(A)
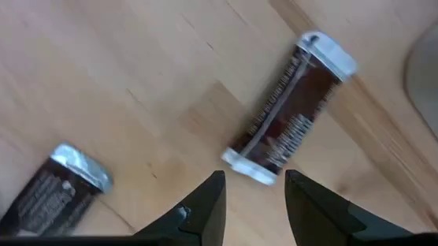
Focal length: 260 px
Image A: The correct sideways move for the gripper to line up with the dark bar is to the right.
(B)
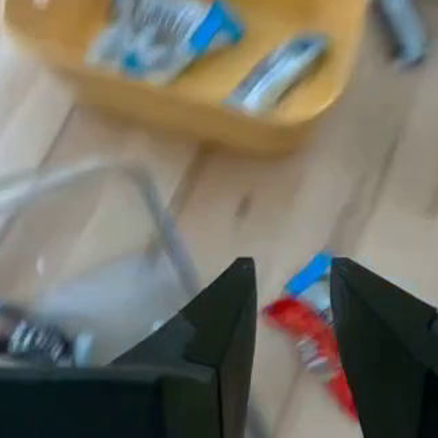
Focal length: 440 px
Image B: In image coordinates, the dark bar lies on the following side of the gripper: left.
